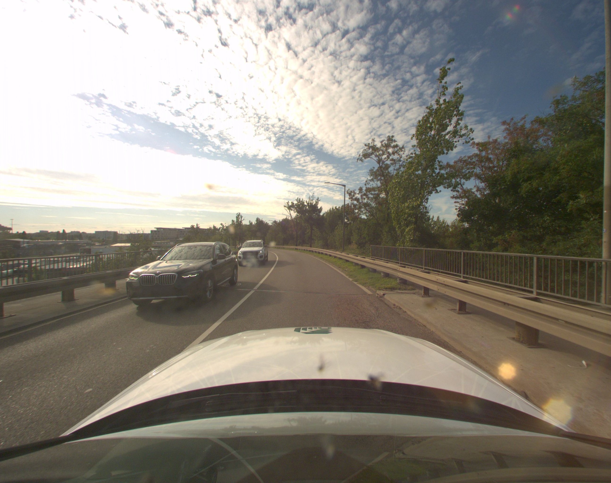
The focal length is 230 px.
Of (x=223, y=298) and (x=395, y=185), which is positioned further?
(x=395, y=185)

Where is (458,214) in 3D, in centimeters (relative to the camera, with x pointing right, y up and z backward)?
(804, 135, -1238)

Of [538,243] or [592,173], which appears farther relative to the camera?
[538,243]

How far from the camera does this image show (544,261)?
6.41m

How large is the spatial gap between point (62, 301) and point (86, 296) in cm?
75

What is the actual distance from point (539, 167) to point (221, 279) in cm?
1145

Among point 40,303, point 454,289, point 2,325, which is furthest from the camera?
point 40,303

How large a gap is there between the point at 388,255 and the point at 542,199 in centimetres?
762

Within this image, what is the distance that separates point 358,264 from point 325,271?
197 cm

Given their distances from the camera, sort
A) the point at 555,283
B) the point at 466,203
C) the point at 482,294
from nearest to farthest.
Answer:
the point at 482,294, the point at 555,283, the point at 466,203

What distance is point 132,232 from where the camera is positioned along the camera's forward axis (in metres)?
20.5

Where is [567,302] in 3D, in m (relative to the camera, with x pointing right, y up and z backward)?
(5.58, -1.32, -4.95)

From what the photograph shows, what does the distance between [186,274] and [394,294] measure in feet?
16.6

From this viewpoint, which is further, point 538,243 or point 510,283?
point 538,243

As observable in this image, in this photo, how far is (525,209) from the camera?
10.2 metres

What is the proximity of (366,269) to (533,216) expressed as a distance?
305 inches

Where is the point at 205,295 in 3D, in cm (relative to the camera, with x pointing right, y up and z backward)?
(-272, -142, -593)

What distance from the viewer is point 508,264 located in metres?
6.34

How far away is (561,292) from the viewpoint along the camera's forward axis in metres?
5.87

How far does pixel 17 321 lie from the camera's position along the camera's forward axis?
15.1ft

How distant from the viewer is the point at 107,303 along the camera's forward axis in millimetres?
6250

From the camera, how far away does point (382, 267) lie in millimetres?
7817

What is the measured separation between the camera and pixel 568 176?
290 inches
